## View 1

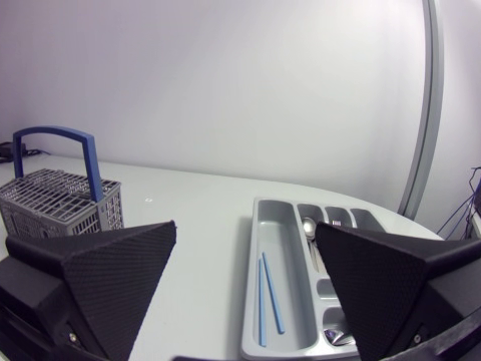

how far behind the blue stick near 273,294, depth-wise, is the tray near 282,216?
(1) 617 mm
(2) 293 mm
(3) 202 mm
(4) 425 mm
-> 3
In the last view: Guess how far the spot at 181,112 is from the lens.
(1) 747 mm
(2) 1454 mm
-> 1
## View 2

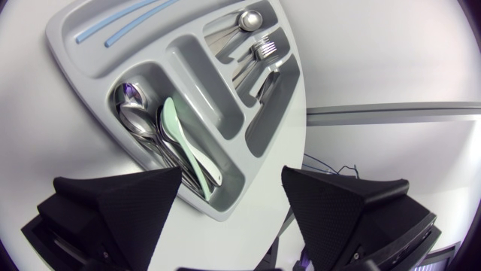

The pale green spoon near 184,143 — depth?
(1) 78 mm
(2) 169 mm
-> 2
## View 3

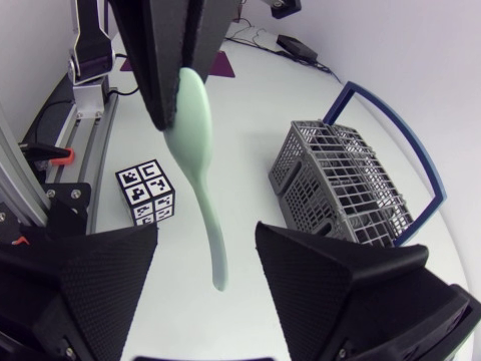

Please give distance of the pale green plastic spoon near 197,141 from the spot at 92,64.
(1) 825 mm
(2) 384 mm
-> 2
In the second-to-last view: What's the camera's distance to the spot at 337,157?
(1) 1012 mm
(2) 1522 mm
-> 1
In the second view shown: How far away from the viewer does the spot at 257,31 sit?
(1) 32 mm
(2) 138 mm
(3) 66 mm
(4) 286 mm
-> 4
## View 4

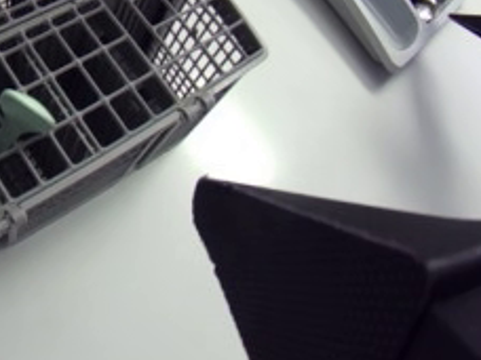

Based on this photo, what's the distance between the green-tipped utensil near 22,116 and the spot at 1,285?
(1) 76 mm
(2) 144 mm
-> 2
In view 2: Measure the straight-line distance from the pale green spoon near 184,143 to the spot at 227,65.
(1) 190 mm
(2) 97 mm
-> 2
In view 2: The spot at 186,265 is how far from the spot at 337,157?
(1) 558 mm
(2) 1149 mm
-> 2
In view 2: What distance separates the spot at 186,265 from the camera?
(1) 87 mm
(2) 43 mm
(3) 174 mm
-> 3
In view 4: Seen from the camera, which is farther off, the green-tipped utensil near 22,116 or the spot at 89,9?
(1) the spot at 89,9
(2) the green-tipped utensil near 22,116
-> 1
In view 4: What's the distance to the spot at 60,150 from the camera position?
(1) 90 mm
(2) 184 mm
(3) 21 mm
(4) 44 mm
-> 2
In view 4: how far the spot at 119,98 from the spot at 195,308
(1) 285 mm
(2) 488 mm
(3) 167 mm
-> 3
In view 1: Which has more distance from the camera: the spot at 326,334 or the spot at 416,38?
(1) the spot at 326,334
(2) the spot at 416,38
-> 2
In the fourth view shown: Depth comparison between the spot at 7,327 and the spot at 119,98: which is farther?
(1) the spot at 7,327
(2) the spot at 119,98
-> 1
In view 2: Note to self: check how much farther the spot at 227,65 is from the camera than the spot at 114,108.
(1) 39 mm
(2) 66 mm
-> 2
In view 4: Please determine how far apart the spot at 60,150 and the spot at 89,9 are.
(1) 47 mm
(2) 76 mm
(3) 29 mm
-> 2
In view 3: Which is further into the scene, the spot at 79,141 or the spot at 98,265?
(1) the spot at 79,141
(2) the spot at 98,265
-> 1
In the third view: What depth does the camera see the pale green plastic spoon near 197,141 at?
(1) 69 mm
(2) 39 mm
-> 1
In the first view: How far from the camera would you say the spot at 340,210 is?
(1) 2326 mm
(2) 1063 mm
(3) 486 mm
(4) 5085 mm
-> 3
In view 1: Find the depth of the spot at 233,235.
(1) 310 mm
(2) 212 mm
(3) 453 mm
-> 3
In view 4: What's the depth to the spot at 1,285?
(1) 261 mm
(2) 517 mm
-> 1
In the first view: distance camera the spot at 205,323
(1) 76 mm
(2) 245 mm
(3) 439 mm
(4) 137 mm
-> 2
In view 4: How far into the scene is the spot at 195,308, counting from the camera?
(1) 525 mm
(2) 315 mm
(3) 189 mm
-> 2
